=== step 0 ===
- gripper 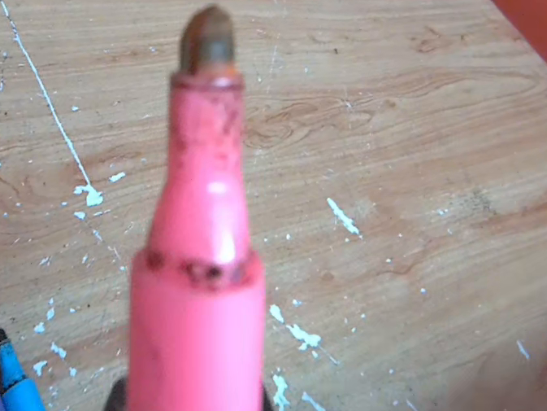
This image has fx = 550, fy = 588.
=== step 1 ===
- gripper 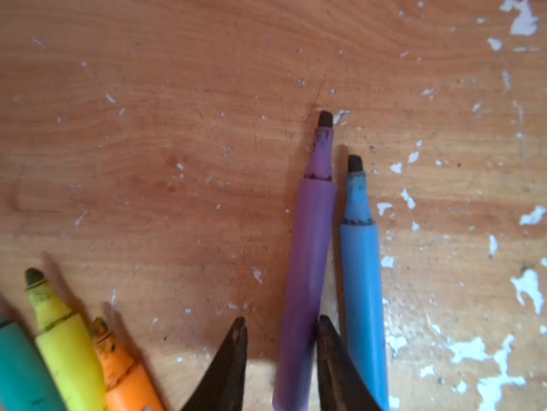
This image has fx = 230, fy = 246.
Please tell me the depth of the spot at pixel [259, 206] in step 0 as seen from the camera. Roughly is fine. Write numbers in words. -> Thirty-seven centimetres
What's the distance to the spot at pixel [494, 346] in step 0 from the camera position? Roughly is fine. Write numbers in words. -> Forty-one centimetres
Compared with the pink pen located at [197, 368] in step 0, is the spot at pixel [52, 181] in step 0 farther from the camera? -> Yes
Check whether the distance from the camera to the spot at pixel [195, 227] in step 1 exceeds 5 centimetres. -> Yes
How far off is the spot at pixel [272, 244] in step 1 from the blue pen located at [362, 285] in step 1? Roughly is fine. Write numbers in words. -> Four centimetres
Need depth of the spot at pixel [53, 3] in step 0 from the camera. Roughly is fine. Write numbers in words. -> Thirty-six centimetres
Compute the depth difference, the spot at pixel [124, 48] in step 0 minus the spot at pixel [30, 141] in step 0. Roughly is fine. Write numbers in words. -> Seven centimetres
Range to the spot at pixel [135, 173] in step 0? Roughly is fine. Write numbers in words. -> Thirty-three centimetres
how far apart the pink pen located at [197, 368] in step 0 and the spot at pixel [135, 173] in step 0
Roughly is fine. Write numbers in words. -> Twenty-nine centimetres
